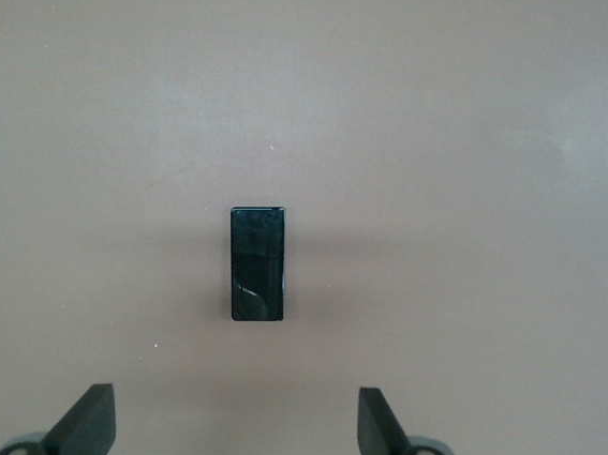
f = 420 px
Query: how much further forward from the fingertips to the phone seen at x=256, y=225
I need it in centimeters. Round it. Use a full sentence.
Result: Only counting the approach direction, the phone seen at x=256, y=225 is forward of the fingertip plane by 39 cm.
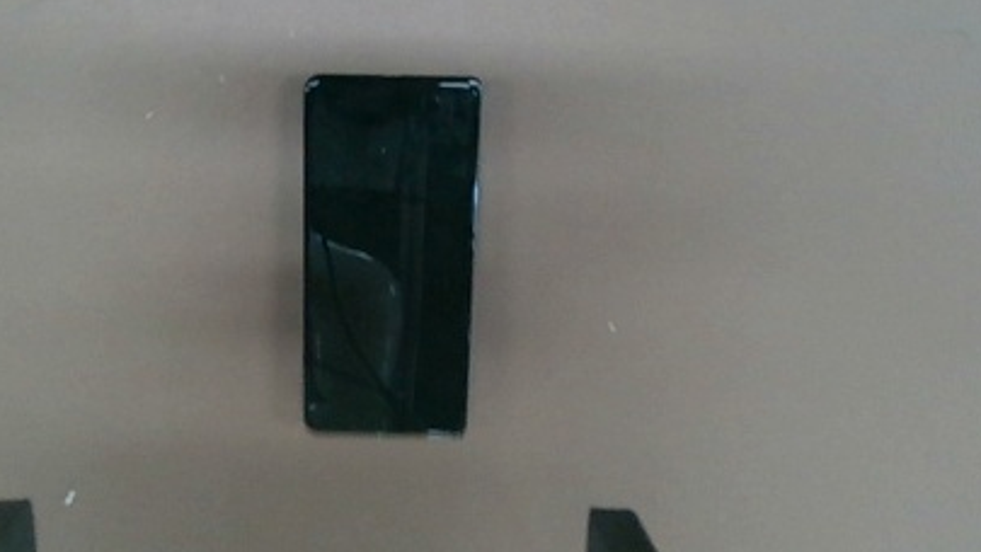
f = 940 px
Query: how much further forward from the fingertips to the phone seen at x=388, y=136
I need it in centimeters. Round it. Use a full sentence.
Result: Only counting the approach direction, the phone seen at x=388, y=136 is forward of the fingertip plane by 22 cm.
